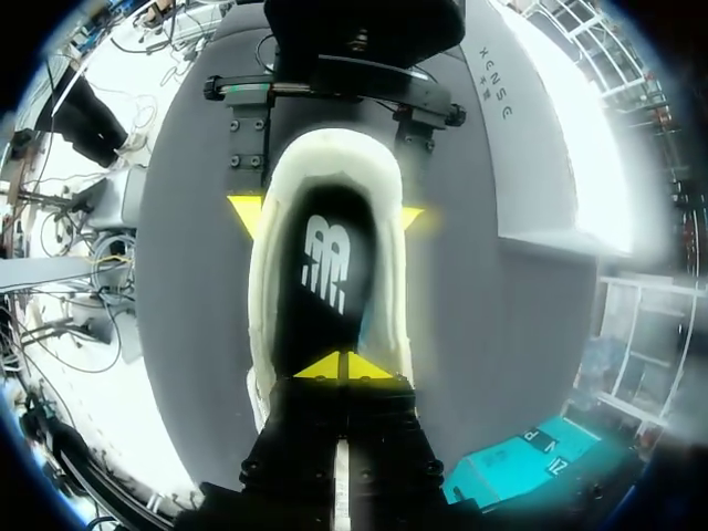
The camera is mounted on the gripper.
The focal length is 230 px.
Operator: Determine the distance from the insole at (324, 266) to the point at (227, 276).
Robot: ~9 cm
Operator: How far is the point at (491, 375) from where the picture was taken?
Robot: ~22 cm
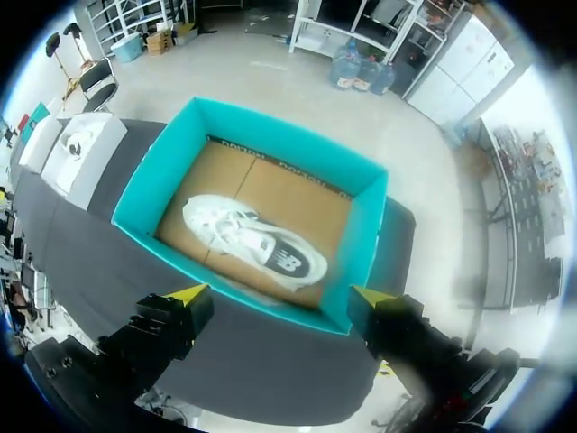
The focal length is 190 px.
Operator: Determine the distance from the white shoe at (257, 244) to the point at (283, 54).
Robot: ~256 cm
Operator: How far is the white shoe at (257, 244) from where the picture was taken?
Robot: ~30 cm
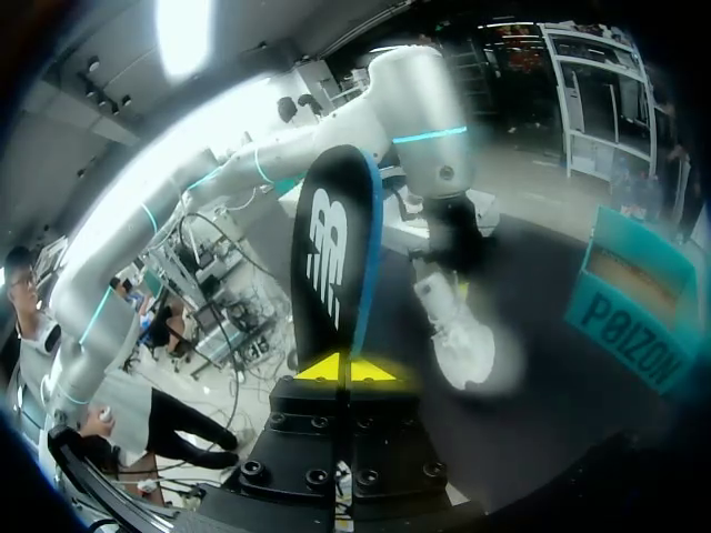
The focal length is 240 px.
Operator: Determine the distance from the point at (436, 80) to the point at (321, 93).
Robot: ~524 cm
Operator: How far is the point at (412, 96) from where the picture was taken?
Robot: ~19 cm
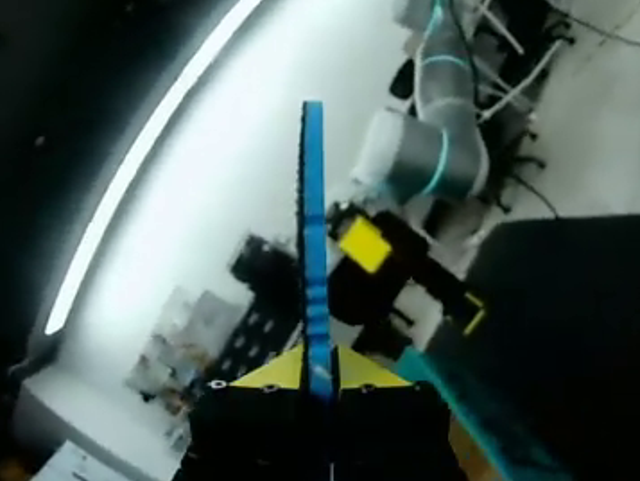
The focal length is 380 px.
Operator: Determine the distance from the point at (97, 289) to the point at (69, 225).
Robot: ~66 cm
Operator: How far is the point at (69, 225) from where the picture was taken?
Robot: ~273 cm
